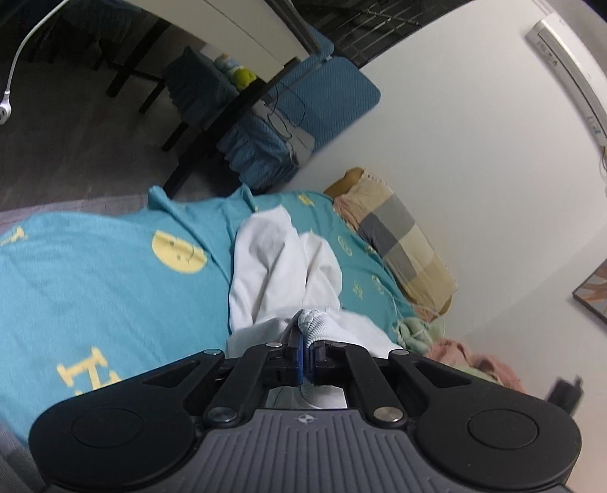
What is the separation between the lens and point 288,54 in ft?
2.063

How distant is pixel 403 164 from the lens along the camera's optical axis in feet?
4.225

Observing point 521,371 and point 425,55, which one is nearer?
point 521,371

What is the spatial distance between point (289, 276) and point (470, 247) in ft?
4.172

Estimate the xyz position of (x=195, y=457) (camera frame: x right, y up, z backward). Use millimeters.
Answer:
(-22, -38, -43)

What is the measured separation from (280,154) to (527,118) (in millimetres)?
1326

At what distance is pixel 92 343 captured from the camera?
176 mm

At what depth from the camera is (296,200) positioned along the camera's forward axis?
0.844 m

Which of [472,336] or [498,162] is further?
[472,336]

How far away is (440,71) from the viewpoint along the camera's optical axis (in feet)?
3.601

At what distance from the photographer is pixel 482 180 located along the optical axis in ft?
3.882

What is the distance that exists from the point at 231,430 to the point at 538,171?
5.518ft

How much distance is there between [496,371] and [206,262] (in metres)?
0.748

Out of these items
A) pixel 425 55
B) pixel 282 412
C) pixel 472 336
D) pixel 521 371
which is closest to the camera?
pixel 282 412

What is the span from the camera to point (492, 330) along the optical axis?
1.242m

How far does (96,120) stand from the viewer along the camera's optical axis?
2.698 ft

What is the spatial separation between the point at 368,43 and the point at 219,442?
180.6 cm

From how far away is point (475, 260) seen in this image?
1.286 meters

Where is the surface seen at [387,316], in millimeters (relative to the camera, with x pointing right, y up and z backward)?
(246, -159, -835)

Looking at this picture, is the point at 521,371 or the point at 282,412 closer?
the point at 282,412

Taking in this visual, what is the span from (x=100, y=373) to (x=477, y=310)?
1.618m

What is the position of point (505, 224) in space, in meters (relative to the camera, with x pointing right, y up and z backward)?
(1.029, 0.208, -1.194)

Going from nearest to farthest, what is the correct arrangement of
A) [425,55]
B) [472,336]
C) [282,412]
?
[282,412], [425,55], [472,336]
